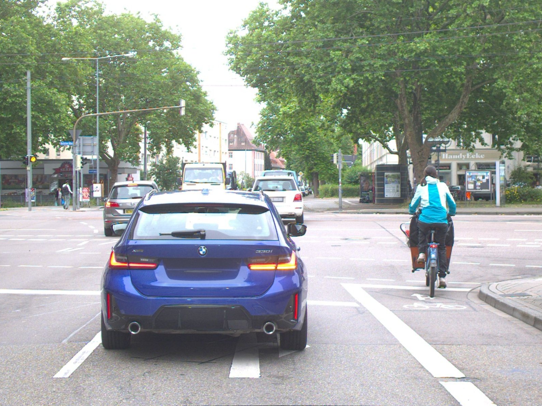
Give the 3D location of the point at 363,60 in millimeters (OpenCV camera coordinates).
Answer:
(4772, -7286, 59486)

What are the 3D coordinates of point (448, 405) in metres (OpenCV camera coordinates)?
(1.24, 1.41, 8.13)

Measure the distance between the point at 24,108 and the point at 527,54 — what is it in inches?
1450

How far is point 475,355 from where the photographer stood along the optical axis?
10.5 metres

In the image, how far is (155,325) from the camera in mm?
9236

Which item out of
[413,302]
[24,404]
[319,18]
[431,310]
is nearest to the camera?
[24,404]

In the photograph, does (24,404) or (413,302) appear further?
(413,302)

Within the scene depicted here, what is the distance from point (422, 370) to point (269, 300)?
55.1 inches

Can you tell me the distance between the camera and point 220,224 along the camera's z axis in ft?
30.7

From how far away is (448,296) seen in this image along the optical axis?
15.9 m

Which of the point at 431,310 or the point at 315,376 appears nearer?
the point at 315,376

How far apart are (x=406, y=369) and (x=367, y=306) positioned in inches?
204

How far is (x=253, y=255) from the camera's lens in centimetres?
934

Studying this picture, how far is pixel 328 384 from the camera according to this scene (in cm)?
890

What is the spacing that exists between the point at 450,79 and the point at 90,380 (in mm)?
64405

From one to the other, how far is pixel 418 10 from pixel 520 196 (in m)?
13.1

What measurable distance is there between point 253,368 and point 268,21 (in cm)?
5709

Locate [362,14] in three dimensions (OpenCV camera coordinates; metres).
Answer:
(5.44, -11.10, 68.63)

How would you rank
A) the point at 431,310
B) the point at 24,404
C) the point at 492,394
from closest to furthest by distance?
the point at 24,404, the point at 492,394, the point at 431,310

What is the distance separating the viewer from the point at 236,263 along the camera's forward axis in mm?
9355

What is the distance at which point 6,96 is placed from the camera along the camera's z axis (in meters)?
79.3

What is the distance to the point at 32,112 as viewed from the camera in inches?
3131
